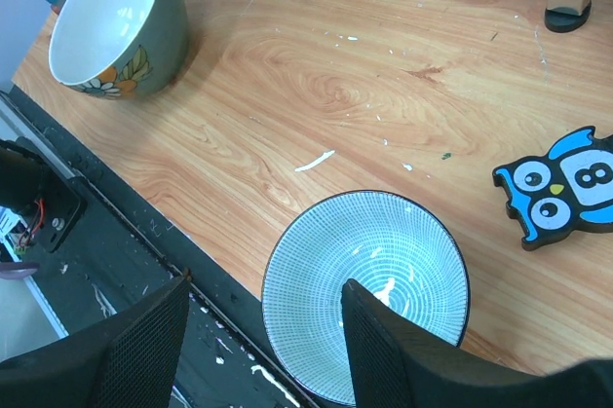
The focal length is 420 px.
Is the owl block at column 575, row 189 located on the left relative to the gripper in this image? (Y/N)
Answer: N
So how far away from us is the owl block at column 575, row 189 in this picture?
Answer: 21.5 cm
